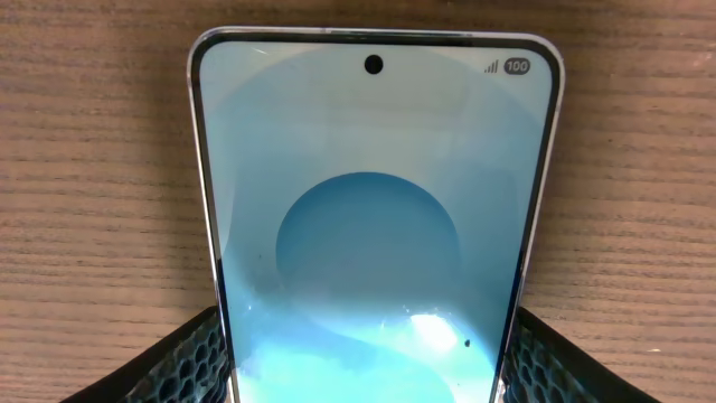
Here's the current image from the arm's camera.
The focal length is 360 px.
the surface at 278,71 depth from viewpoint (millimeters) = 67
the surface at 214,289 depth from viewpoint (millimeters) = 92
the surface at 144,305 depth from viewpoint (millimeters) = 94
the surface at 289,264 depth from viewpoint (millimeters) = 81
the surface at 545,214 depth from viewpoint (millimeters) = 84
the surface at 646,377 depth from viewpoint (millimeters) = 101
